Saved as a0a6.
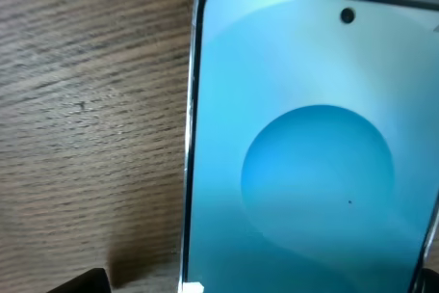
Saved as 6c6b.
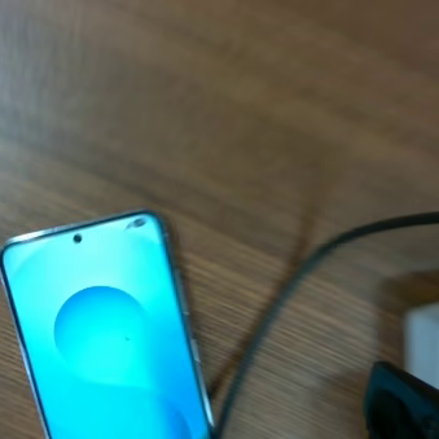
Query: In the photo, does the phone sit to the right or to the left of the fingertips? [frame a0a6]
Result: right
